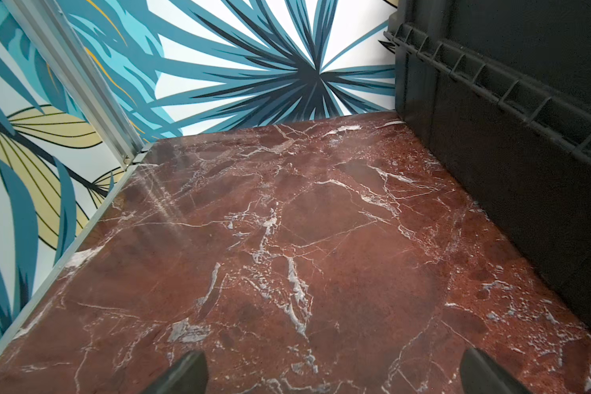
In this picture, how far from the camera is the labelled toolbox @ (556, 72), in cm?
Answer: 15 cm.
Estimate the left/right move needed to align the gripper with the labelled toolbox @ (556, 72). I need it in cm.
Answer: Right by 12 cm.
